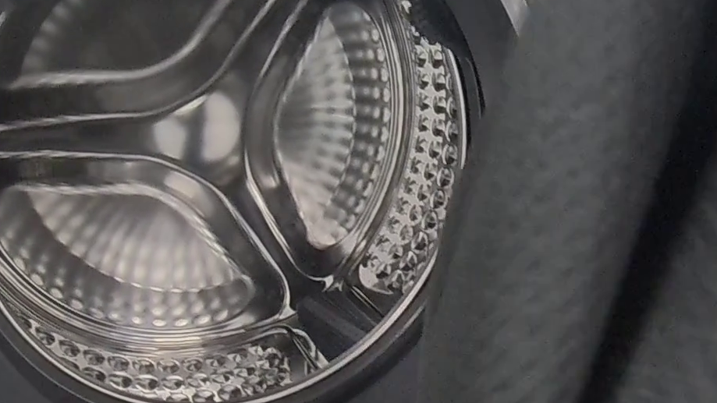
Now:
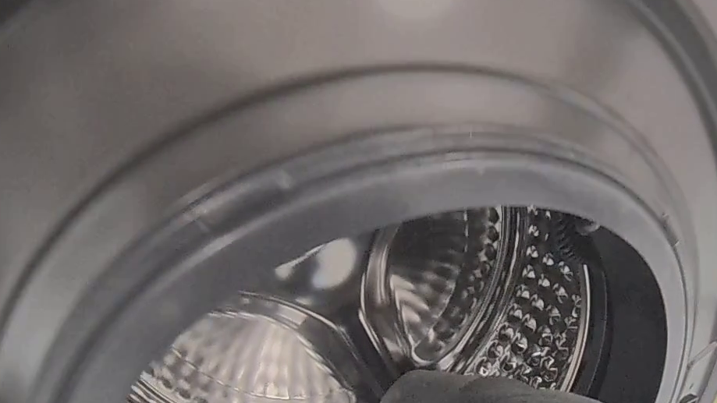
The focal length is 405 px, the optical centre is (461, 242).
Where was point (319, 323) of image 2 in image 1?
[210, 193]
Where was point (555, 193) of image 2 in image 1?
out of view
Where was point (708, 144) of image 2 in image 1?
out of view
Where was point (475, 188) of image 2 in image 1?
out of view
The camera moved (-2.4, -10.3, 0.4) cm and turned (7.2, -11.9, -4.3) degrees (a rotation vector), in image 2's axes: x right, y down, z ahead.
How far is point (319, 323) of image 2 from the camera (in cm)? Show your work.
Same point in image 1: (210, 193)
Lens distortion: too large to triangulate
Estimated depth ≈ 42.1 cm
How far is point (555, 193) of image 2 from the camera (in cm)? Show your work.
Same point in image 1: out of view, so can't triangulate
Estimated depth ≈ 12.9 cm
